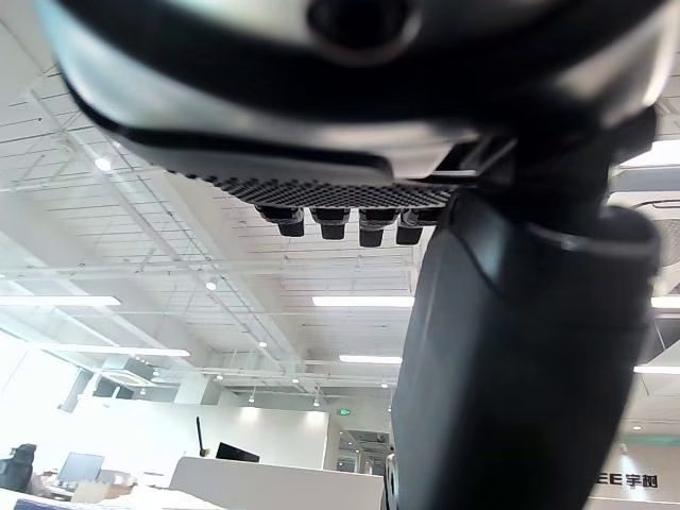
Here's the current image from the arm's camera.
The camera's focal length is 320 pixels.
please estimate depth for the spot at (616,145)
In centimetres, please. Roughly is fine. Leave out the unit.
5
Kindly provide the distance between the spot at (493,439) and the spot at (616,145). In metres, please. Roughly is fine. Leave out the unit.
0.05
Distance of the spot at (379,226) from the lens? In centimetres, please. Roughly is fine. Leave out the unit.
12
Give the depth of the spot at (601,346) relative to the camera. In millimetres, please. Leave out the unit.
42
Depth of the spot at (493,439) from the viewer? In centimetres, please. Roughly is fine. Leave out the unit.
5
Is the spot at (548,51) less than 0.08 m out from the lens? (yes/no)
Yes.
